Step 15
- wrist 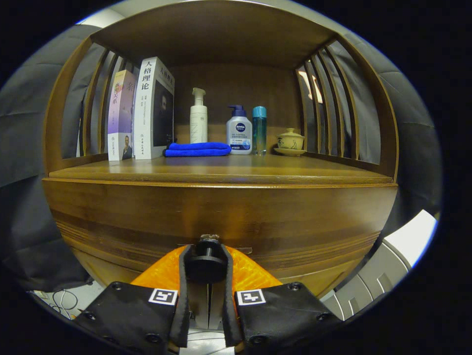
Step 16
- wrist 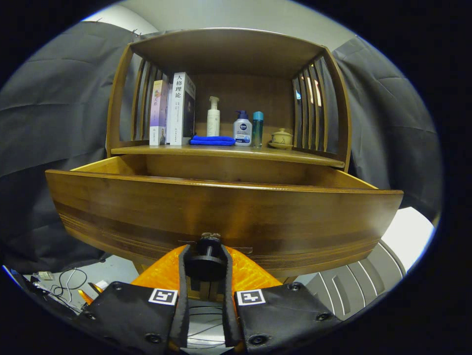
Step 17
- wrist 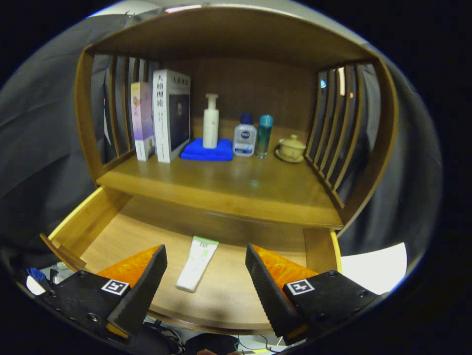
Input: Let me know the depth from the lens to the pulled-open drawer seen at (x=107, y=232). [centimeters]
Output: 25.9 cm
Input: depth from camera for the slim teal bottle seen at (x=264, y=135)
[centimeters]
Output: 42.5 cm
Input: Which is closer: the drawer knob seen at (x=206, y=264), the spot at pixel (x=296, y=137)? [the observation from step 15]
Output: the drawer knob seen at (x=206, y=264)
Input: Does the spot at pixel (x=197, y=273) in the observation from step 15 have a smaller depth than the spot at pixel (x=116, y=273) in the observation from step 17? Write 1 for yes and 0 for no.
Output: 0
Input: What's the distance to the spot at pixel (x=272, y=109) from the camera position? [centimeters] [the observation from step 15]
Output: 46.5 cm
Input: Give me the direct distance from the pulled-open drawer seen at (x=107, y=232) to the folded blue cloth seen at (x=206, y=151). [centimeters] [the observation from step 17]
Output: 34.0 cm
